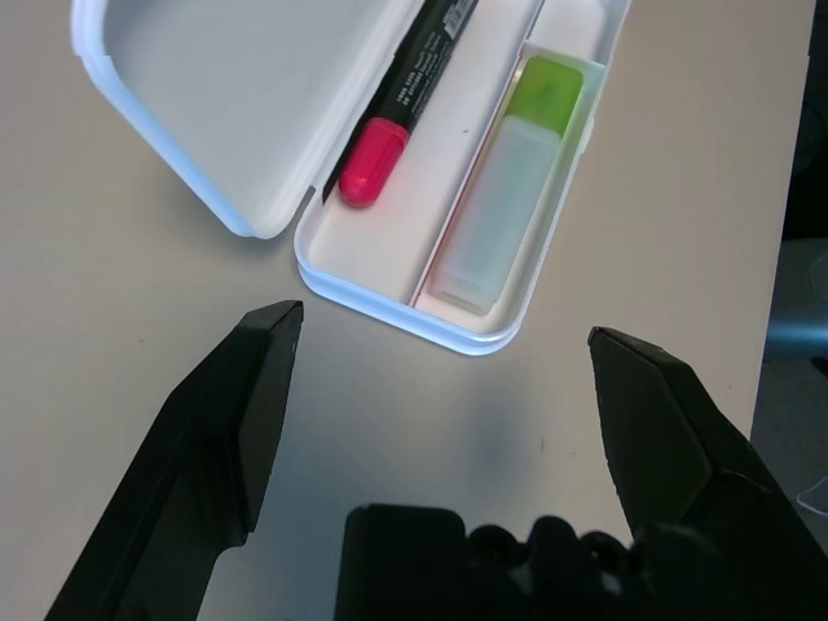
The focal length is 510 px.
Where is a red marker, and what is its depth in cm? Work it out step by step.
Location: (423, 54)
Edge pixels: (382, 87), (424, 107)
Apparent span = sqrt((424 - 382)^2 + (107 - 87)^2) = 47 px
Real span: about 1.8 cm
Depth = focal length * real span / apparent span = 510 * 1.8 / 47 = 19.5 cm
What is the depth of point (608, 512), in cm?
16.5
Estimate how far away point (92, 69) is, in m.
0.110
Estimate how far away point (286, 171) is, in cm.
17.8
